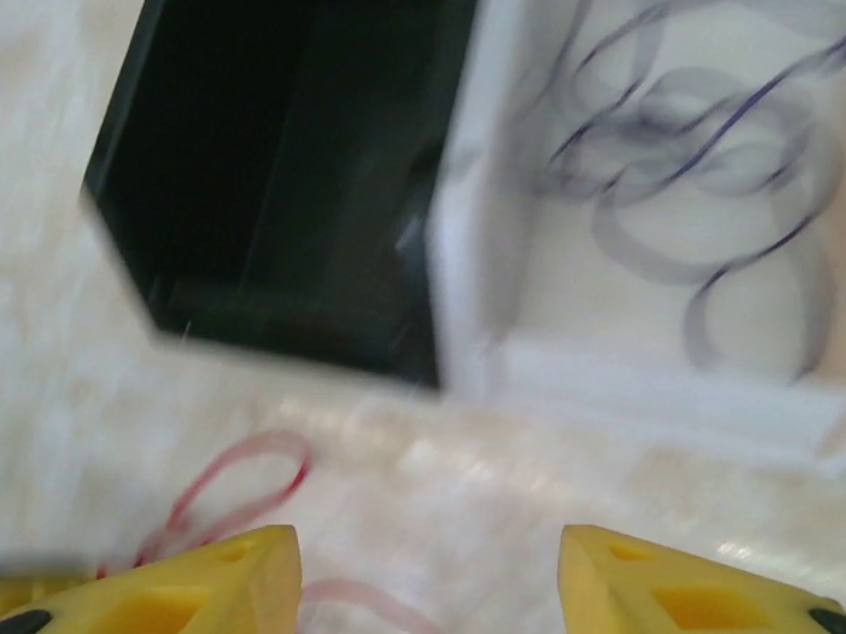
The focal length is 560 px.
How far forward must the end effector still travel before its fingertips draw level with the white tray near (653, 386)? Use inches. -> 2.4 in.
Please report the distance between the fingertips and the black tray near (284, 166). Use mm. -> 205 mm.
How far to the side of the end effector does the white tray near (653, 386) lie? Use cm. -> Right by 6.1 cm.
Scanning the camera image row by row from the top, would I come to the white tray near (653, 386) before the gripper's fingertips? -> Yes.
